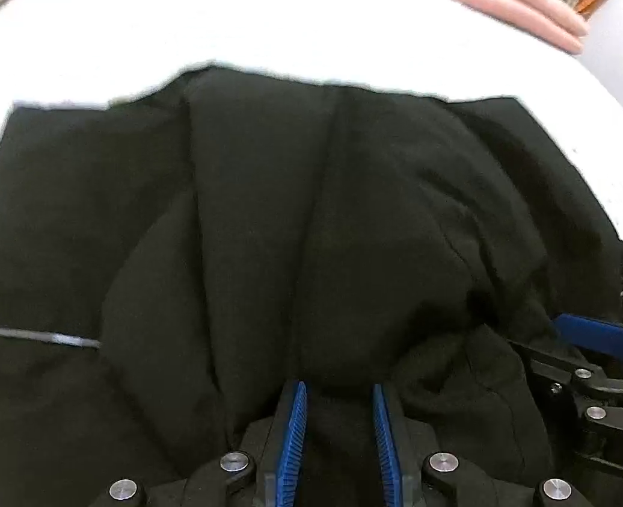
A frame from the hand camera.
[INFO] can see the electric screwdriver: No
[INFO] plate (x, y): Not in frame
[INFO] depth separation the large black jacket at 291,214 to point 400,124: 0.034m
[INFO] point 96,330 distance from viewpoint: 0.124m
